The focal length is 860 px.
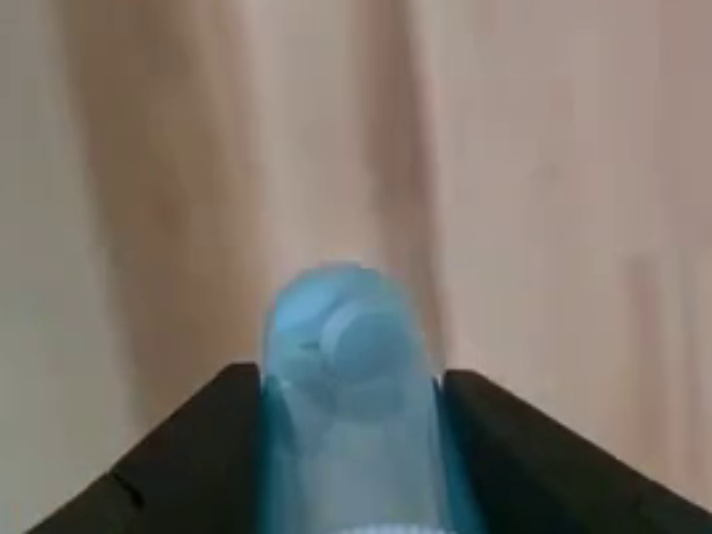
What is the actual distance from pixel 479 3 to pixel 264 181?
0.231ft

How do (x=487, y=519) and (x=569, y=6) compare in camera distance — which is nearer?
(x=487, y=519)

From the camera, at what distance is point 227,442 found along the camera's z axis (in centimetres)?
8.3

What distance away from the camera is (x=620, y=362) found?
9.83 inches

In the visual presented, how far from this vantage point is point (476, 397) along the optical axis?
99mm

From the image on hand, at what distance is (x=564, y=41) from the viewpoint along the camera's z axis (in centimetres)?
22.5

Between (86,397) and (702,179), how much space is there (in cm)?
17.7

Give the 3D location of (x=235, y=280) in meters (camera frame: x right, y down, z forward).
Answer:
(-0.033, 0.004, 0.229)

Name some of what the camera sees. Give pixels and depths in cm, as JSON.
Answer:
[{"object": "bottle", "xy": [352, 484], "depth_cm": 8.2}]

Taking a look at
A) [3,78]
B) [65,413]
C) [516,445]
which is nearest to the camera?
[516,445]

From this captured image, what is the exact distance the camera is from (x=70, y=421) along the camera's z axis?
0.763ft

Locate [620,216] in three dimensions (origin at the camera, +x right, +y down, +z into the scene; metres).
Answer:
(0.071, -0.014, 0.239)

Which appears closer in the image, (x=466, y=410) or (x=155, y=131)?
(x=466, y=410)

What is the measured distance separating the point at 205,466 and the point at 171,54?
0.514 feet

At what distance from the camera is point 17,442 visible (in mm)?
232

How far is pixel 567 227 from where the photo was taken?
0.780 feet

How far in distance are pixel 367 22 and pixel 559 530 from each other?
16.5 centimetres

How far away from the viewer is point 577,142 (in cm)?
23.2
